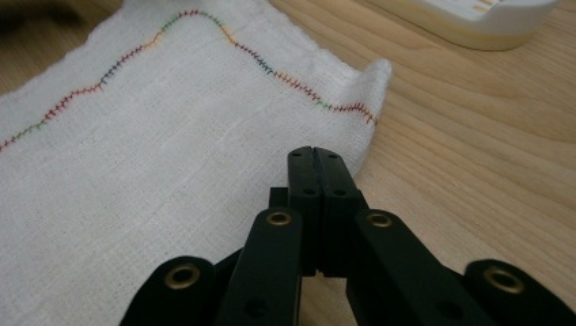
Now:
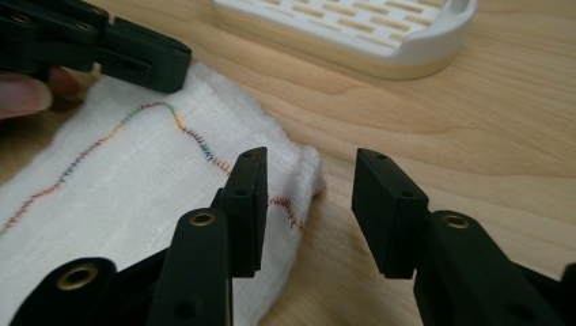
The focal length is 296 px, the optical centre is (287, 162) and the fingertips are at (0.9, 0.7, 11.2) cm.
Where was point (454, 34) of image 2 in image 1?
[539, 11]
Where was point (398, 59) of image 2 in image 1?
[481, 25]
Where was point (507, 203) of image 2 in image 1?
[565, 164]
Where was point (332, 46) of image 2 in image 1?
[415, 6]
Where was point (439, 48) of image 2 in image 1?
[522, 22]
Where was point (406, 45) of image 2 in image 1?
[494, 12]
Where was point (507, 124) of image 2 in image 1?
[572, 102]
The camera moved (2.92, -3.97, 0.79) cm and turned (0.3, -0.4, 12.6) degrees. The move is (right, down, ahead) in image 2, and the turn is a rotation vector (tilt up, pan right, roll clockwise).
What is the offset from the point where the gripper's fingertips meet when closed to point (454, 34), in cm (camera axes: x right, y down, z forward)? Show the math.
Match in image 1: (539, 11)
Lens distortion: small
Without the rotation = (539, 11) rotated by (-0.3, 0.4, -12.6) degrees = (503, -40)
Shift in y = -40 - 34 = -74 px
Pixels from centre = -40 - 162 = -202 px
Depth = (focal length * move down - pixels from centre * move ahead) / shift = (296 * (-3.97) - (-202) * 0.79) / (-74) = (-1175.12 - (-159.58)) / (-74) = -1015.54 / (-74) = 13.7 cm
Right of the camera = (x - centre x) * depth / focal length = (454 - 287) * 13.7 / 296 = 7.7 cm
Down from the camera = (y - centre y) * depth / focal length = (34 - 162) * 13.7 / 296 = -5.9 cm
From the fingertips = (right, down, depth) - fingertips = (7.7, -5.9, 13.7) - (0.9, 0.7, 11.2) = (6.8, -6.6, 2.5) cm
Between the fingers? no
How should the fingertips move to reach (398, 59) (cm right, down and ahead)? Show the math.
Match in image 1: (481, 25)
Lens distortion: small
Without the rotation = (481, 25) rotated by (-0.3, 0.4, -12.6) degrees = (449, -13)
Shift in y = -13 - 59 = -72 px
Pixels from centre = -13 - 162 = -175 px
Depth = (focal length * move down - pixels from centre * move ahead) / shift = (296 * (-3.97) - (-175) * 0.79) / (-72) = (-1175.12 - (-138.25)) / (-72) = -1036.87 / (-72) = 14.4 cm
Right of the camera = (x - centre x) * depth / focal length = (398 - 287) * 14.4 / 296 = 5.4 cm
Down from the camera = (y - centre y) * depth / focal length = (59 - 162) * 14.4 / 296 = -5.0 cm
From the fingertips = (right, down, depth) - fingertips = (5.4, -5.0, 14.4) - (0.9, 0.7, 11.2) = (4.5, -5.7, 3.2) cm
Between the fingers? no
